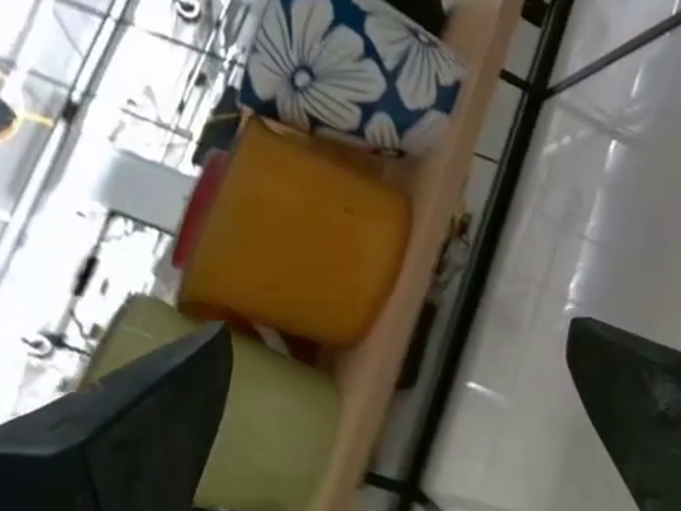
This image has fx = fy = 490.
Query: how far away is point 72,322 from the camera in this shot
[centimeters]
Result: 290.6
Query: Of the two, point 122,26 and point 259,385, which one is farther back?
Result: point 122,26
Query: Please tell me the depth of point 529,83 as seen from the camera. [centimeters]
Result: 50.2
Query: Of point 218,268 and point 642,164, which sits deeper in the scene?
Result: point 642,164
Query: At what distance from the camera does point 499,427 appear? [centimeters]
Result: 36.7
